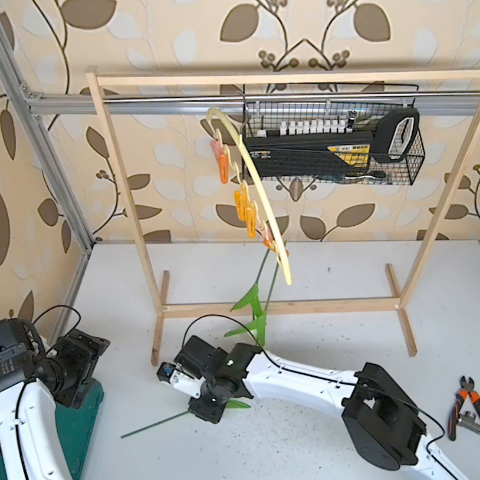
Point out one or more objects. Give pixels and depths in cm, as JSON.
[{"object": "back black wire basket", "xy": [329, 134], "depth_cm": 85.1}]
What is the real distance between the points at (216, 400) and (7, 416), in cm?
37.2
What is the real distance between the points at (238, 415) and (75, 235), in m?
0.700
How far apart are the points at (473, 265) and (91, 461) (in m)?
1.050
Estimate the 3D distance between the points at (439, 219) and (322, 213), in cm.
39.8
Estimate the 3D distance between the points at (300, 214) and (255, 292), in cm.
37.2
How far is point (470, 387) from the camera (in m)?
0.937
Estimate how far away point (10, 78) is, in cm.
88.1
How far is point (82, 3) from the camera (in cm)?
80.5
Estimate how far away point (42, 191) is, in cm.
107.4
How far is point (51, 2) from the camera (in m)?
0.805
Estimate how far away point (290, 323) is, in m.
1.061
